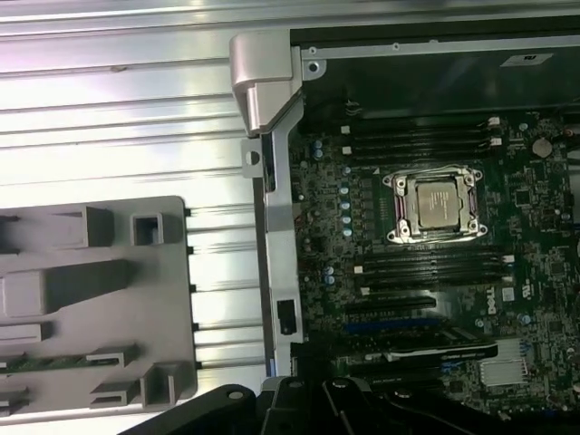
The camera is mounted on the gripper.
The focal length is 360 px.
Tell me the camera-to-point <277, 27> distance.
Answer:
38.3 cm.
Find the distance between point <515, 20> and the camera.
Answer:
21.4 cm.
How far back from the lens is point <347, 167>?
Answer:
35.3 cm.
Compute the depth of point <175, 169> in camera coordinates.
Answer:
37.6 cm.
